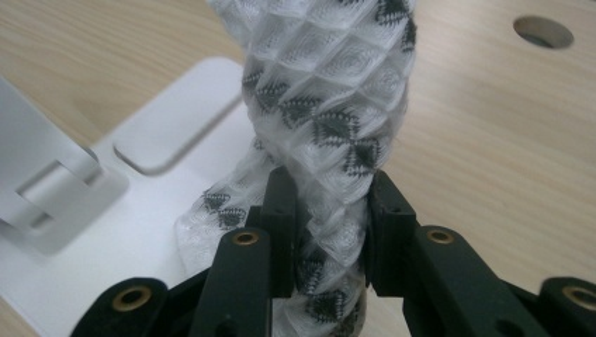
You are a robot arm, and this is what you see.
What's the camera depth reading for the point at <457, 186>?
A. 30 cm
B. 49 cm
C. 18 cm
C
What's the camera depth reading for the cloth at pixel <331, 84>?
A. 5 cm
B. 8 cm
B
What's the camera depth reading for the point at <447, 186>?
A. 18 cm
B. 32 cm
A
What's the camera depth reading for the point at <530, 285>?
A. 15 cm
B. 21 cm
A
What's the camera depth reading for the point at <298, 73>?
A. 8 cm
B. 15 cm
A
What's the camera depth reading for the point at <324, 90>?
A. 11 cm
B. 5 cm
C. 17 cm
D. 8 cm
D
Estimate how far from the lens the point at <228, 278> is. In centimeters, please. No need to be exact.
6 cm
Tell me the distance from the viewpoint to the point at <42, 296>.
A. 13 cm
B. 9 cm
A
